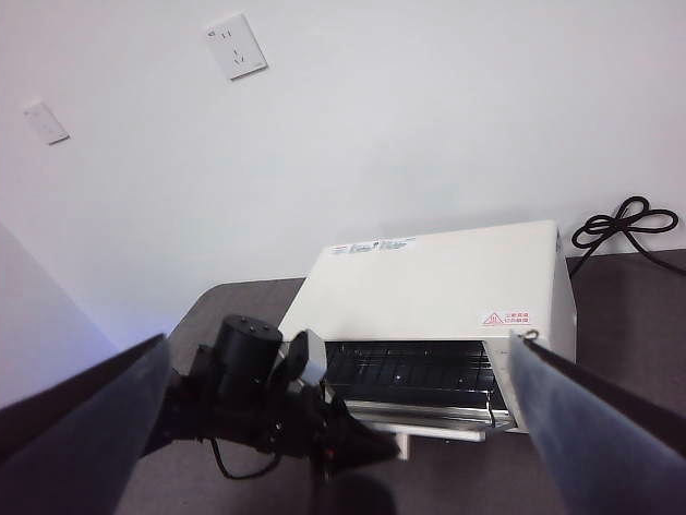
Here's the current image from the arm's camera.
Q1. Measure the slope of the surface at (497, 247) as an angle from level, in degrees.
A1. Approx. 1°.

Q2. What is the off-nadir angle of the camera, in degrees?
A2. Approx. 58°.

